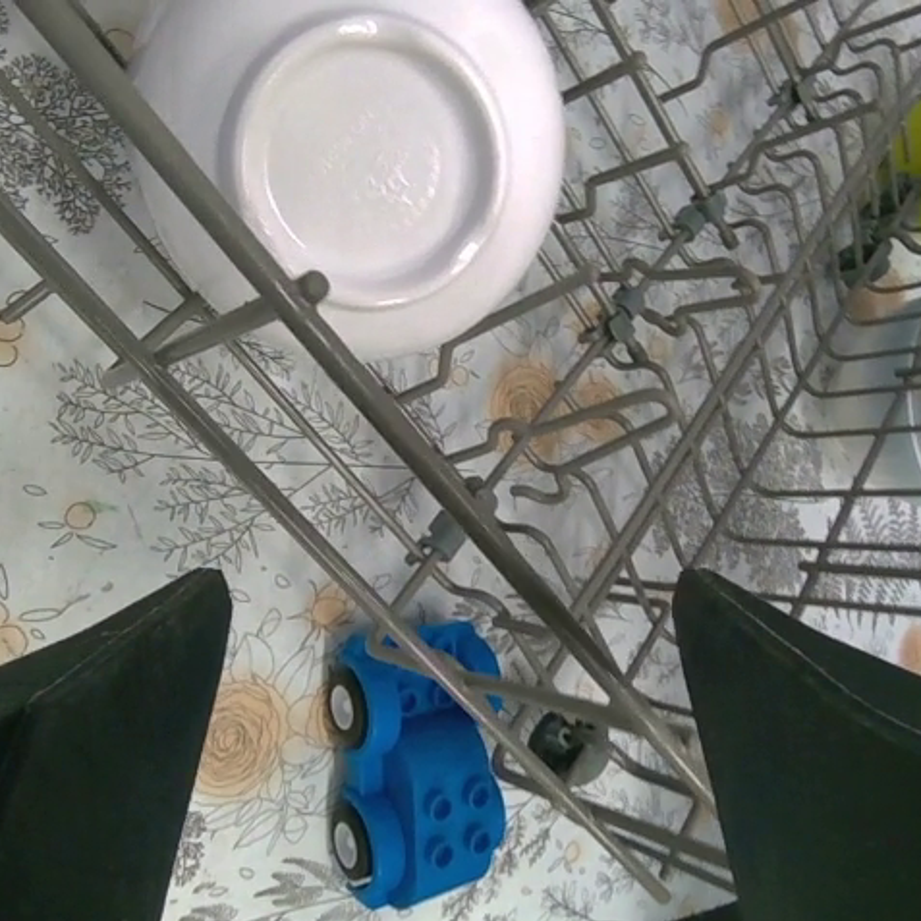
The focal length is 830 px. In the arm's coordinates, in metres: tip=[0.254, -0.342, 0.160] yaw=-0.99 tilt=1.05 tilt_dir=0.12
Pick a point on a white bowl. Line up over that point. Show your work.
White bowl: at (363, 114)
Spot straight below the gripper: (178, 534)
Error right in the picture ≈ -0.003 m
Error up in the picture ≈ 0.093 m
Picture right, in the arm's axes = (cos(yaw), sin(yaw)) = (cos(-0.99), sin(-0.99)) = (0.549, -0.836)
Picture up, in the arm's axes = (-sin(yaw), cos(yaw)) = (0.836, 0.549)
Move = error right × picture right + error up × picture up = -0.003 × (0.549, -0.836) + 0.093 × (0.836, 0.549) = (0.076, 0.054) m
Target = tip + move = (0.254, -0.342) + (0.076, 0.054) = (0.330, -0.288) m
Length of the move = √(0.076² + 0.054²) = 0.093 m
Lined up to begin with (within 0.02 m)? 0.093 ≥ 0.02, so no
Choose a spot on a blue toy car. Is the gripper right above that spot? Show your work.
Blue toy car: at (419, 821)
Spot straight below the gripper: (178, 534)
Error right in the picture ≈ 0.068 m
Error up in the picture ≈ -0.096 m
Picture right, in the arm's axes = (cos(yaw), sin(yaw)) = (cos(-0.99), sin(-0.99)) = (0.549, -0.836)
Picture up, in the arm's axes = (-sin(yaw), cos(yaw)) = (0.836, 0.549)
Move = error right × picture right + error up × picture up = 0.068 × (0.549, -0.836) + (-0.096) × (0.836, 0.549) = (-0.043, -0.110) m
Target = tip + move = (0.254, -0.342) + (-0.043, -0.110) = (0.211, -0.452) m
Length of the move = √((-0.043)² + (-0.110)²) = 0.118 m
Lined up (within 0.02 m)? 0.118 ≥ 0.02, so no
